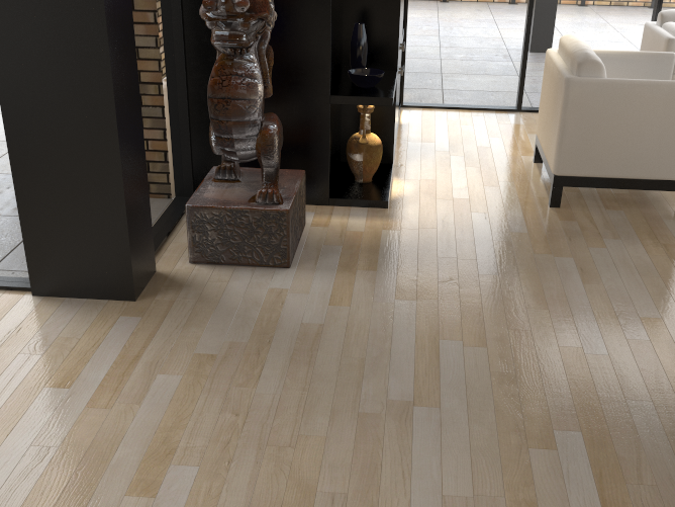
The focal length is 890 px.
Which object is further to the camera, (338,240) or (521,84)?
(521,84)

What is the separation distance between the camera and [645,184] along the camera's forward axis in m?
5.31

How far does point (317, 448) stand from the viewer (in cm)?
301

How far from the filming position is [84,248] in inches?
158

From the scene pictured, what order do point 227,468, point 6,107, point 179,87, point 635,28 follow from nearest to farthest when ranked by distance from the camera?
point 227,468, point 6,107, point 179,87, point 635,28

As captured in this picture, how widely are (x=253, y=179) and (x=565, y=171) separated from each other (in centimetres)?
185

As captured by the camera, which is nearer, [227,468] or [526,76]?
[227,468]

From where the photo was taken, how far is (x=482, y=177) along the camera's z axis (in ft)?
19.5

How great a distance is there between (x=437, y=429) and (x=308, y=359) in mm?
694

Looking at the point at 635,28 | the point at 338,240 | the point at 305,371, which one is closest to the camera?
the point at 305,371

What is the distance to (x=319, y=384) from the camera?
342 cm

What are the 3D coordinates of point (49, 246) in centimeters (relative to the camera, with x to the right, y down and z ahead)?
(-129, -3, 403)

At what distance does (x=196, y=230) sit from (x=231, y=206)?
22 cm

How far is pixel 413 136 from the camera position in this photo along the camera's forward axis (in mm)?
6879

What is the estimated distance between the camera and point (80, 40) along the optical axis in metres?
3.68

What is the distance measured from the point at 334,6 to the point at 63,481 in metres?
3.26

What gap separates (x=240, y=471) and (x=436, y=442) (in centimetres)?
69

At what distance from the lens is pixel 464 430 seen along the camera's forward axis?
10.3ft

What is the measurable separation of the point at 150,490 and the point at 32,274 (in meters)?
1.66

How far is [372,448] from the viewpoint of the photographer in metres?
3.02

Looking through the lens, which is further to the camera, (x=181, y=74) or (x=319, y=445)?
(x=181, y=74)

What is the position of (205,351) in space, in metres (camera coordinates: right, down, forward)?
(-0.54, 0.40, 3.65)

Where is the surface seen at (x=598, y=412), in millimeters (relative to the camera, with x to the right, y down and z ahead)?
(970, 586, 3262)
